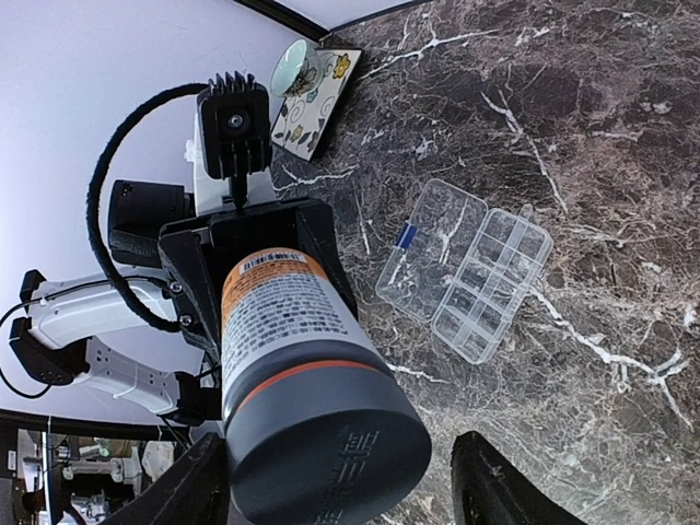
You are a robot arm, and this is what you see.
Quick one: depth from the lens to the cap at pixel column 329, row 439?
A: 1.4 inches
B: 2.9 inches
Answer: B
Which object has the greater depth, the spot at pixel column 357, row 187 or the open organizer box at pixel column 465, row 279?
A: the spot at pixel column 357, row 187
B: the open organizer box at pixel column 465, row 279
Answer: A
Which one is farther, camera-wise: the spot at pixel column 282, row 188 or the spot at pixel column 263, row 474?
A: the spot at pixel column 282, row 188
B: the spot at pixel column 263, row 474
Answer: A
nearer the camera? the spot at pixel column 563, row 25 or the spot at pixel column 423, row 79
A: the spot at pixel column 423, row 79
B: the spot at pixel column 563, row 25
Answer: B
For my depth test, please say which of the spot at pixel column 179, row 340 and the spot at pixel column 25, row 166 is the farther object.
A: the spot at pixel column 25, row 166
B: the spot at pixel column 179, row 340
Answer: B
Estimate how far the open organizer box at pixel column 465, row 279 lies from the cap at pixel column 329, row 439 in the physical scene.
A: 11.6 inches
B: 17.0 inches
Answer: A
